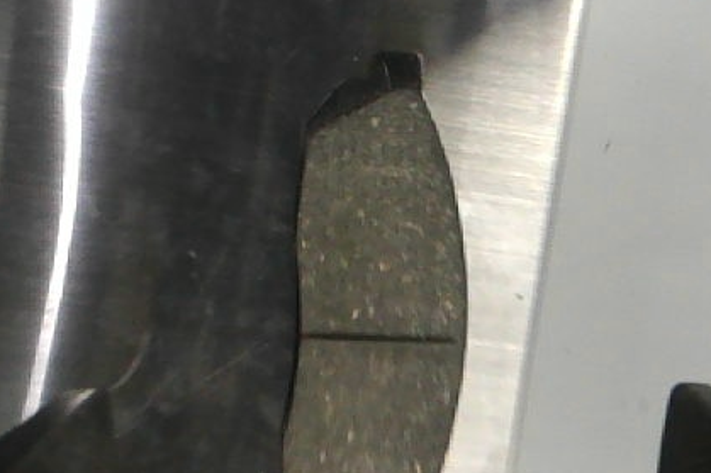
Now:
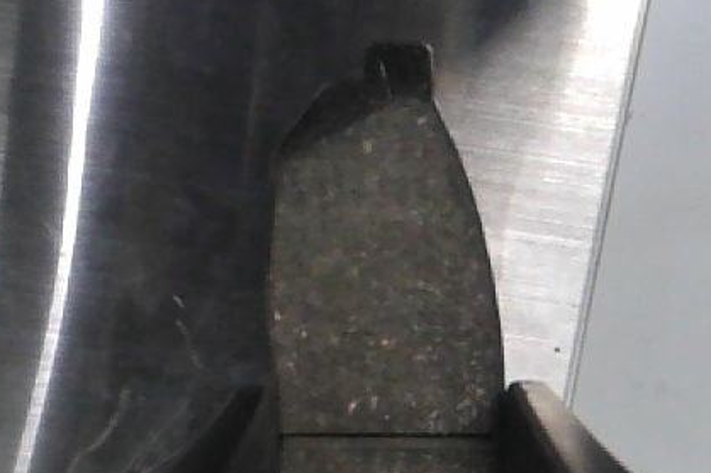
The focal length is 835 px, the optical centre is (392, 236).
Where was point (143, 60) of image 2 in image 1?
[165, 50]
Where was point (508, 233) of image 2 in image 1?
[474, 195]
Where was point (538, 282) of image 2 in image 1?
[501, 237]
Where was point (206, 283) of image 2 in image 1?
[218, 240]
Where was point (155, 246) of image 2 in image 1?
[174, 208]
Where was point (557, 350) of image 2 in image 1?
[519, 296]
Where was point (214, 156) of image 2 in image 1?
[226, 131]
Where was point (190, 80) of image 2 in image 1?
[206, 66]
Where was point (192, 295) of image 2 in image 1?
[206, 251]
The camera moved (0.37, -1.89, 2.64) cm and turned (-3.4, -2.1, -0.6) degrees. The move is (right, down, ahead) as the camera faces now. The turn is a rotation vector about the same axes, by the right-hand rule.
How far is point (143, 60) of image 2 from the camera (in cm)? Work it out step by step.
In image 1: (165, 50)
Lens distortion: small
Corrected for the turn = (165, 50) rotated by (3.4, 2.1, 0.6) degrees = (197, -3)
Shift in y = -3 - 60 = -63 px
Pixels from centre = -3 - 236 = -239 px
Depth = (focal length * move down - pixels from centre * move ahead) / shift = (835 * (-1.89) - (-239) * 2.64) / (-63) = (-1578.15 - (-630.96)) / (-63) = -947.19 / (-63) = 15.0 cm
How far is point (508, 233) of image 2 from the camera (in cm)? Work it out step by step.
In image 1: (474, 195)
Lens distortion: small
Corrected for the turn = (474, 195) rotated by (3.4, 2.1, 0.6) degrees = (506, 146)
Shift in y = 146 - 233 = -87 px
Pixels from centre = 146 - 236 = -90 px
Depth = (focal length * move down - pixels from centre * move ahead) / shift = (835 * (-1.89) - (-90) * 2.64) / (-87) = (-1578.15 - (-237.6)) / (-87) = -1340.55 / (-87) = 15.4 cm
